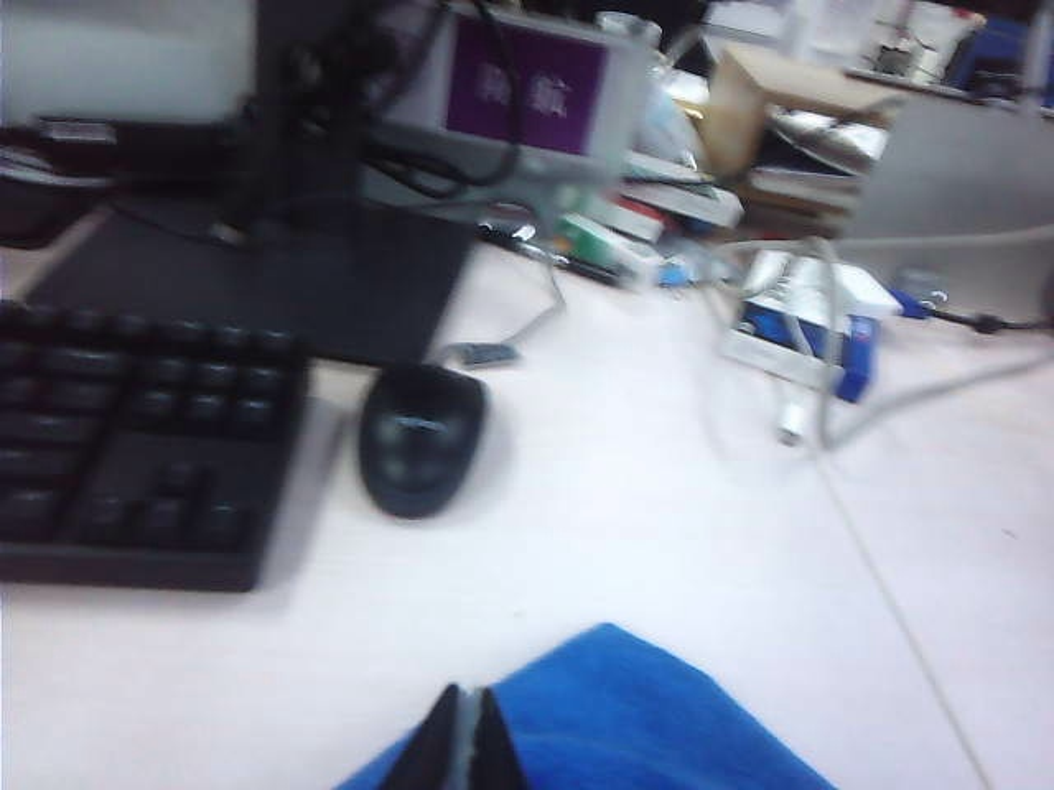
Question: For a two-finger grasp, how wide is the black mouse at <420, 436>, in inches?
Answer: My estimate is 2.1 inches.

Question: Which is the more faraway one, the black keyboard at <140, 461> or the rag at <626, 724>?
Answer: The black keyboard is the more distant one.

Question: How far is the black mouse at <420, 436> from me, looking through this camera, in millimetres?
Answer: Looks like 337 millimetres.

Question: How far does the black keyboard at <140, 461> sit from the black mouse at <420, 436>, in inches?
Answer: Estimated: 4.4 inches.

